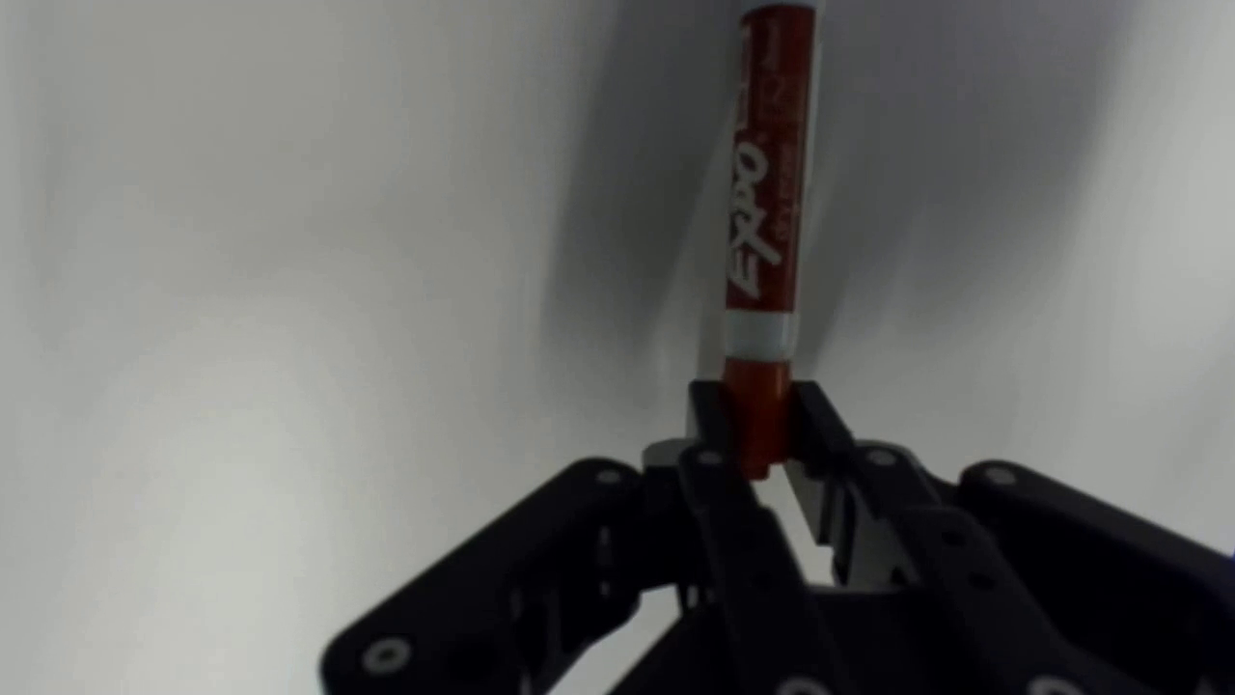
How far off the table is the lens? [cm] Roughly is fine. The camera is at 17 centimeters.
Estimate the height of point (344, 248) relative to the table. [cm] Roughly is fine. Its height is 0 centimeters.
